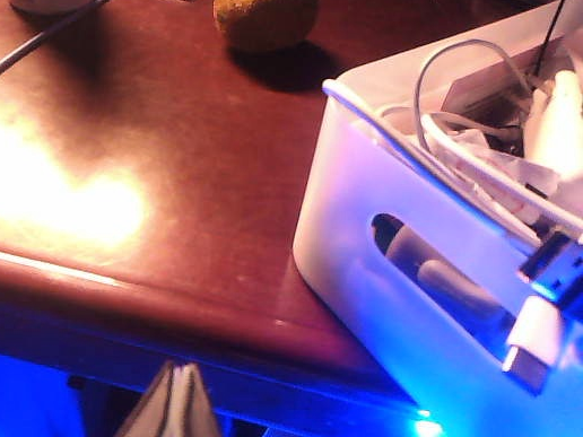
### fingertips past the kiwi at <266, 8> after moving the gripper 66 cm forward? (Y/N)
Y

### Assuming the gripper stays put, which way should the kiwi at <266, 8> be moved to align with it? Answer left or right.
left

